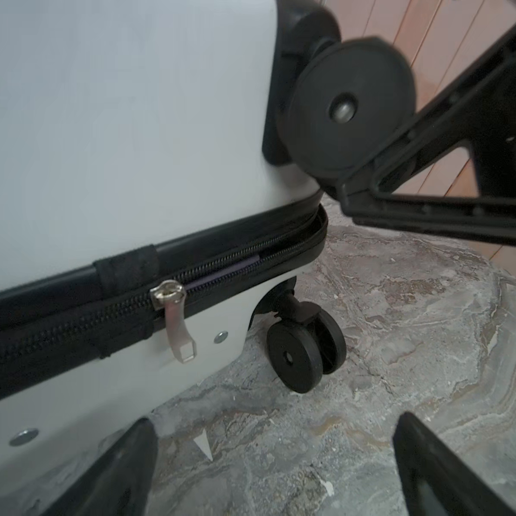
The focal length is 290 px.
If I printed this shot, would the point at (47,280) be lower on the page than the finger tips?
no
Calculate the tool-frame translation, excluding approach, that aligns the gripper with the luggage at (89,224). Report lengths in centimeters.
left by 6.4 centimeters and up by 5.4 centimeters
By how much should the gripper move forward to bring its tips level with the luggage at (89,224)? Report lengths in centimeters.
3.6 centimeters
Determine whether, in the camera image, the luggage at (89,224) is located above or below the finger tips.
above
